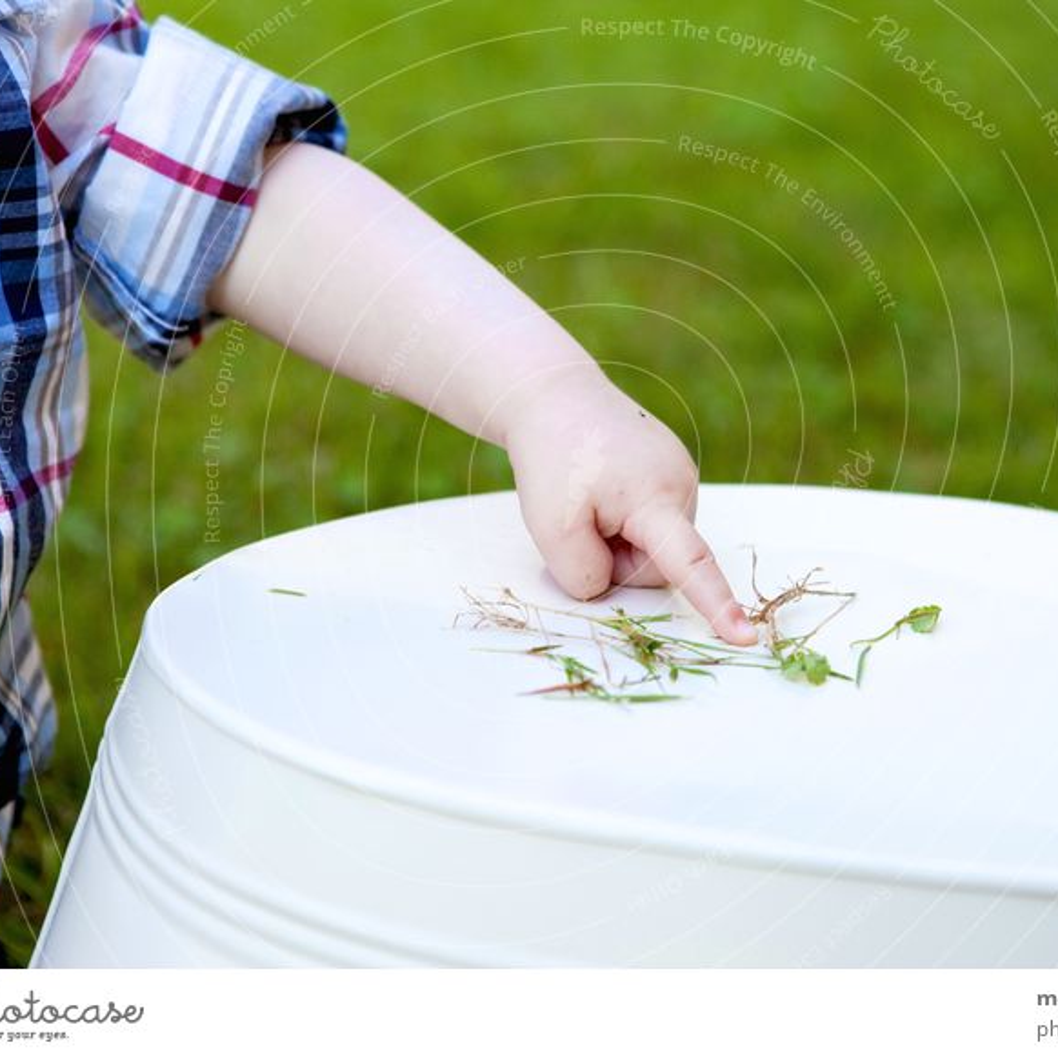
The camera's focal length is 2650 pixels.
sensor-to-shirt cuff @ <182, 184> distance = 82.7 cm
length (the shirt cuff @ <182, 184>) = 9.5 cm
